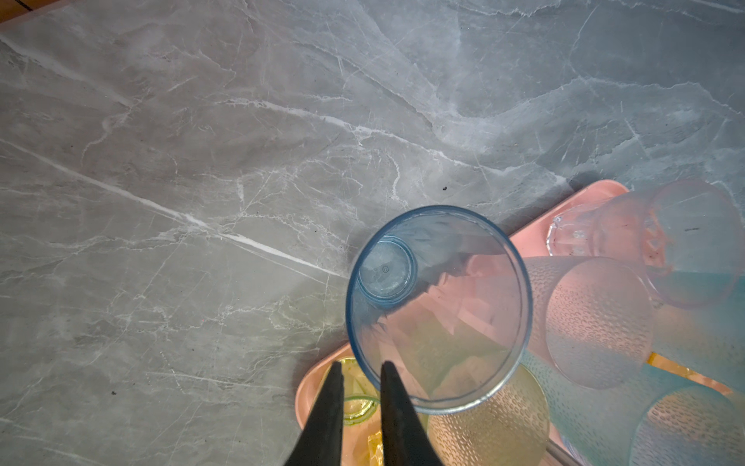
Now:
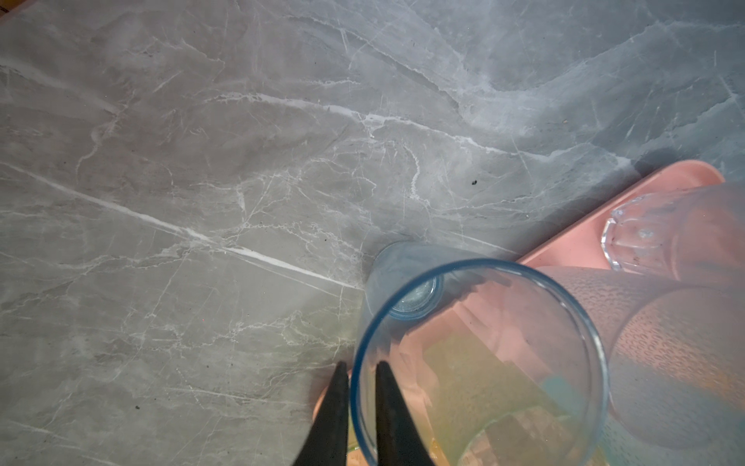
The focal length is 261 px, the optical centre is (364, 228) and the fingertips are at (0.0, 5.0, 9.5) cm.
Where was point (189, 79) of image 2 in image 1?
[202, 84]
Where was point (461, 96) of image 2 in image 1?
[434, 118]
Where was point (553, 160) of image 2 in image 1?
[507, 174]
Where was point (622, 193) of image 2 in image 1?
[560, 203]
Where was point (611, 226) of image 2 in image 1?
[553, 230]
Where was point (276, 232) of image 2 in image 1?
[271, 222]
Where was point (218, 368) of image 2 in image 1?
[203, 351]
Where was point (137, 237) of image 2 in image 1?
[136, 220]
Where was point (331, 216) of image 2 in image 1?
[321, 210]
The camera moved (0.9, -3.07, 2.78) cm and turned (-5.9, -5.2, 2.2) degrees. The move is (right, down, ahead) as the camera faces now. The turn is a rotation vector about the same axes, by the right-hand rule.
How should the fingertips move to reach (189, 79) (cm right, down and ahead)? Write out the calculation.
Same point in image 1: (202, 84)
Lens distortion: small
Without the rotation = (202, 84) rotated by (5.9, 5.2, -2.2) degrees = (219, 62)
Disparity in x = 219 - 189 = 30 px
Pixels from centre = 219 - 364 = -145 px
Depth = (focal length × move right - pixels from centre × move ahead) / disparity = (261 × 0.9 - (-145) × 2.78) / 30 = (234.9 - (-403.1)) / 30 = 638 / 30 = 21.3 cm
Right of the camera ≈ -14.3 cm
Down from the camera ≈ -11.4 cm
From the fingertips = (right, down, depth) - fingertips = (-14.3, -11.4, 21.3) - (0.0, 5.0, 9.5) = (-14.3, -16.4, 11.8) cm
Would the fingertips close on that exact spot? no
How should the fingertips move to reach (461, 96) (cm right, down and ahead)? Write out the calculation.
Same point in image 1: (434, 118)
Lens distortion: small
Without the rotation = (434, 118) rotated by (5.9, 5.2, -2.2) degrees = (459, 78)
Disparity in y = 78 - 96 = -18 px
Pixels from centre = 78 - 228 = -150 px
Depth = (focal length × move down - pixels from centre × move ahead) / disparity = (261 × (-3.07) - (-150) × 2.78) / (-18) = (-801.27 - (-417)) / (-18) = -384.27 / (-18) = 21.3 cm
Right of the camera ≈ 8.0 cm
Down from the camera ≈ -10.1 cm
From the fingertips = (right, down, depth) - fingertips = (8.0, -10.1, 21.3) - (0.0, 5.0, 9.5) = (8.0, -15.1, 11.8) cm
Would the fingertips close on that exact spot? no
